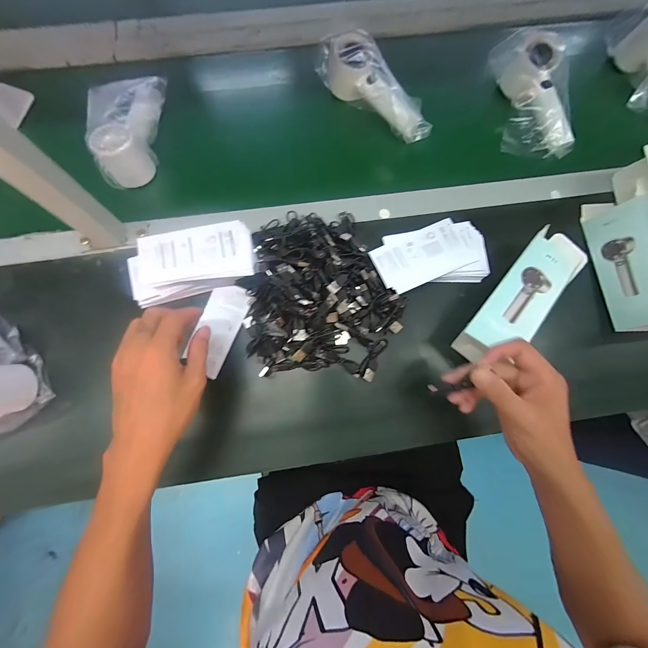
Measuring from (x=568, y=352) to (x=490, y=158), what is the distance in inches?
24.26

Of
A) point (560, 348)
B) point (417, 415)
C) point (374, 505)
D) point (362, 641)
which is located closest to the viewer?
point (362, 641)

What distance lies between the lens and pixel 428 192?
0.448m

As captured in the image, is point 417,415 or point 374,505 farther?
point 417,415

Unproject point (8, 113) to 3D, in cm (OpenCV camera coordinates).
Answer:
(-46.9, -31.3, 44.2)

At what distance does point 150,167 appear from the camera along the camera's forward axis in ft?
1.407

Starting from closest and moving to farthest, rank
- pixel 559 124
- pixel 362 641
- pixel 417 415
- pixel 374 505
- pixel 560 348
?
pixel 362 641, pixel 374 505, pixel 559 124, pixel 417 415, pixel 560 348

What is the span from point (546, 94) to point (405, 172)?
221mm

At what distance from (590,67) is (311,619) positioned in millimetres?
914

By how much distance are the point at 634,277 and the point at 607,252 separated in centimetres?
4.9

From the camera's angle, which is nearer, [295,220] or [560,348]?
[295,220]

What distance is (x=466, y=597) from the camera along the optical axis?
245 mm

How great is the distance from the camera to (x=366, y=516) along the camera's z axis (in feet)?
1.119

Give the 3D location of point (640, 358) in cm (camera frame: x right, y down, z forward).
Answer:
(68.1, 7.4, 63.9)

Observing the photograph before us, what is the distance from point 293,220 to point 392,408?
52.5 cm

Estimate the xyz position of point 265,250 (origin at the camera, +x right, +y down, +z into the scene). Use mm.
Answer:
(-77, -96, 390)

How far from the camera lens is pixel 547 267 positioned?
35.1cm

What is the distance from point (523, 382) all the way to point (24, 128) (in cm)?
76.4

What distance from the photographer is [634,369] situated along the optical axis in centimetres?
66.2

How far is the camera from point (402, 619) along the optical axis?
21.5cm

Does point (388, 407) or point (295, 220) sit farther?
point (388, 407)

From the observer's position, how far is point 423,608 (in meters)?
0.234

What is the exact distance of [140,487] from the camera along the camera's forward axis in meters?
0.235
